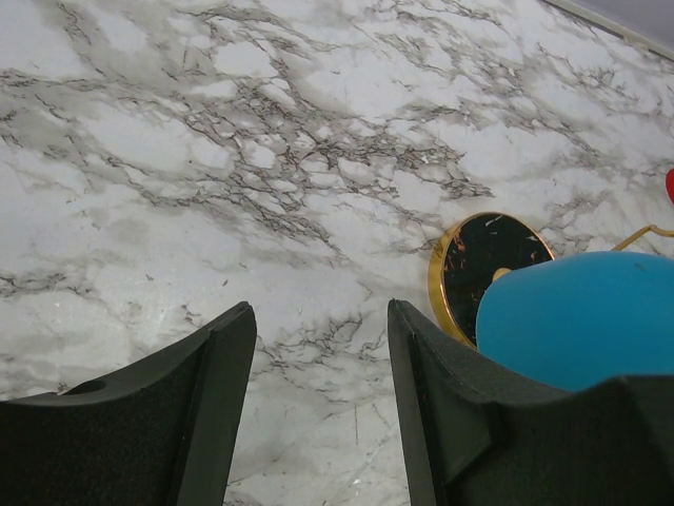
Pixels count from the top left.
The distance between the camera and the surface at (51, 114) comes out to thirty-one centimetres.
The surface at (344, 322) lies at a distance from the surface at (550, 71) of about forty-six centimetres.
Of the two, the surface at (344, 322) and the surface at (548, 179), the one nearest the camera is the surface at (344, 322).
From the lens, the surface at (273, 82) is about thirty-nine centimetres away.
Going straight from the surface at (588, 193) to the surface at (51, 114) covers fifty-seven centimetres.
